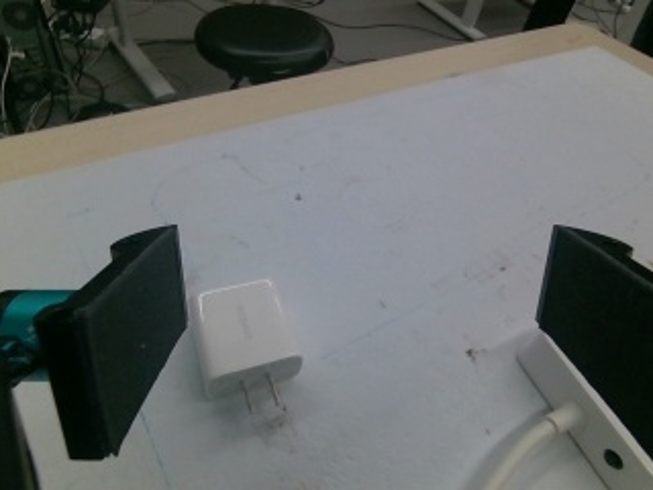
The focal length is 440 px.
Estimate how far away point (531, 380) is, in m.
0.248
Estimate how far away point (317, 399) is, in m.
0.224
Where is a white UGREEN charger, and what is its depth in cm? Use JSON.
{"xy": [241, 331], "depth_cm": 21.2}
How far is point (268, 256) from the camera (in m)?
0.282
